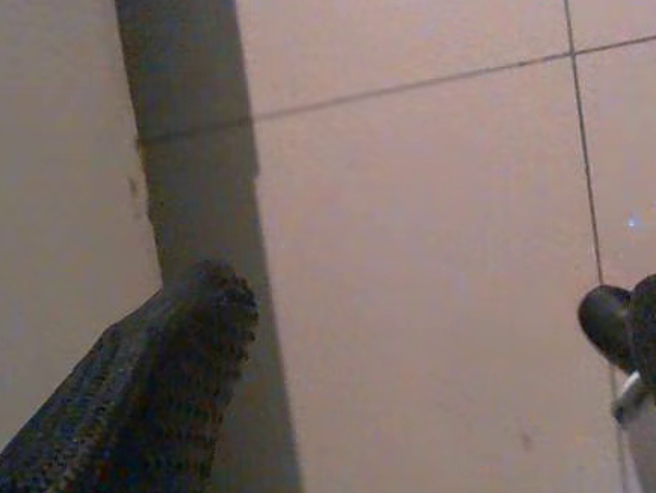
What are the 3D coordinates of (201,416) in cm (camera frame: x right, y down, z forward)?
(-1.7, 2.4, 8.8)

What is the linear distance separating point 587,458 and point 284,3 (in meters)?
0.613

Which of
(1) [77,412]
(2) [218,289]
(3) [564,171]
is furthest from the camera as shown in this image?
(3) [564,171]

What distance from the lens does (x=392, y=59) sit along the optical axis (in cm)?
67.2

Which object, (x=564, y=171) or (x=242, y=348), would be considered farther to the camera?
(x=564, y=171)

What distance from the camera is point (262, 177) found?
75.1 cm

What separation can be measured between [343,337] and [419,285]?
0.118 metres

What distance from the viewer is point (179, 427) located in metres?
0.081

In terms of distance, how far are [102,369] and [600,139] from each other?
628mm

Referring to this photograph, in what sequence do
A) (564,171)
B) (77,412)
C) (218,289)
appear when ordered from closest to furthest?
1. (77,412)
2. (218,289)
3. (564,171)

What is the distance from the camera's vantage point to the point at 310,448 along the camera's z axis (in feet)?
2.598

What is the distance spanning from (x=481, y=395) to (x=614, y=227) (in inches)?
9.28

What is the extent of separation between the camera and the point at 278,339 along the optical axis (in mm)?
780

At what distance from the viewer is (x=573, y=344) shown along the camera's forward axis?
0.637 metres

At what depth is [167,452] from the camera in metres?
0.077

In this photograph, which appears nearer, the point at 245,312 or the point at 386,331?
the point at 245,312

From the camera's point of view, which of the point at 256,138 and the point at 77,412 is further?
the point at 256,138

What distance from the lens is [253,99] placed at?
2.434 ft

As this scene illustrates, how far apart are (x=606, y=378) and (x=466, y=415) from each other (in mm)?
161

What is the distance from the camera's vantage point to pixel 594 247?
0.624 m

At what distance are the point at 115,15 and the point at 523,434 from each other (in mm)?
624

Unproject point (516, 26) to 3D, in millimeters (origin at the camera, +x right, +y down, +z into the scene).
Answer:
(194, -227, 620)

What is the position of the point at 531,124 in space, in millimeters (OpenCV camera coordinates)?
(212, -127, 627)
